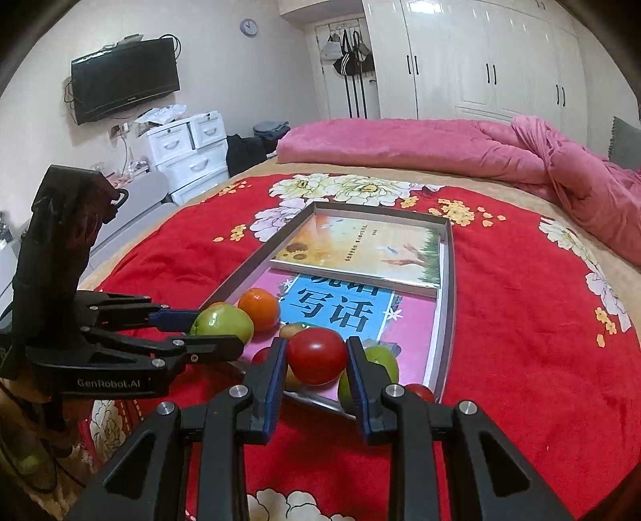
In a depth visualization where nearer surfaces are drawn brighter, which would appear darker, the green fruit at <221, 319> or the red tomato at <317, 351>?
the green fruit
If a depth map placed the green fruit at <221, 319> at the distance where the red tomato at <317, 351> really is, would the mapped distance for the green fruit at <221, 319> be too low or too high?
too low
